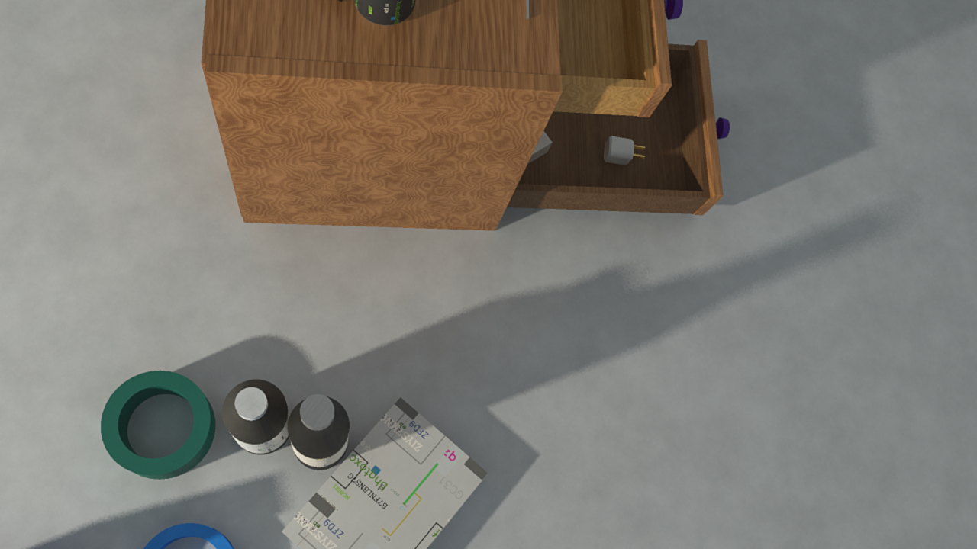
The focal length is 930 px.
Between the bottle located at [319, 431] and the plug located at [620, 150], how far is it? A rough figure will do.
54 cm.
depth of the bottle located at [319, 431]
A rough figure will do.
85 cm.
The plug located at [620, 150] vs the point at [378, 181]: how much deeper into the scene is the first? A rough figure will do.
16 cm.
